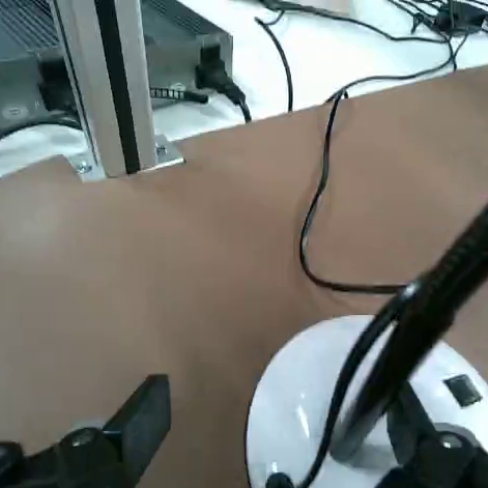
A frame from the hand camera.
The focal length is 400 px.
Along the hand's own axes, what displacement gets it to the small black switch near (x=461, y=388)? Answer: 9.4 centimetres right / 2.9 centimetres down / 5.8 centimetres forward
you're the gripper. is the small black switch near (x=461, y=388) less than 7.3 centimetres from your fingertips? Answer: no
